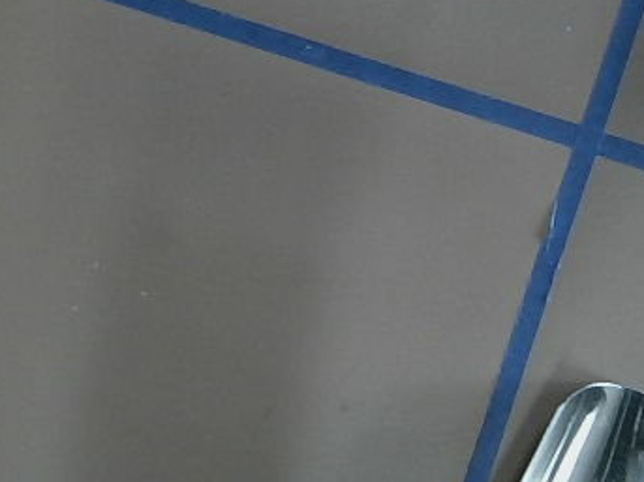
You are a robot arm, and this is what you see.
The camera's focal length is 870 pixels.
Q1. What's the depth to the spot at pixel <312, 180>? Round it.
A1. Close to 0.37 meters.

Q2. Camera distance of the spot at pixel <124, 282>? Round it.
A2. I'd say 0.37 meters.

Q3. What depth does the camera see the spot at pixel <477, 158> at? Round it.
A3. 0.36 meters.

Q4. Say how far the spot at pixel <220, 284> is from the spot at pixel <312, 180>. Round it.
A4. Estimated: 0.06 meters.

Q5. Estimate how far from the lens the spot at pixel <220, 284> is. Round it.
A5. Close to 0.37 meters.

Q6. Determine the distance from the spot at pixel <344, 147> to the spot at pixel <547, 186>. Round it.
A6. Around 0.09 meters.

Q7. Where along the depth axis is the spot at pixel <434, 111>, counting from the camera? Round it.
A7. I'd estimate 0.36 meters.

